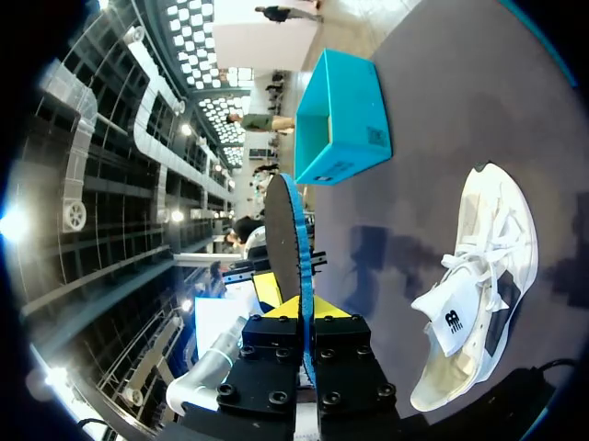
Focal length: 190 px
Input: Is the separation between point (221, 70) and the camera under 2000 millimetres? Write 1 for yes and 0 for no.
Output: 0
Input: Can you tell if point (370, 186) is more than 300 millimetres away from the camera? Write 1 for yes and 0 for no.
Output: 1
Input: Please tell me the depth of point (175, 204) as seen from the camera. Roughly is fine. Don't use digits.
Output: Five thousand five hundred fourteen millimetres.
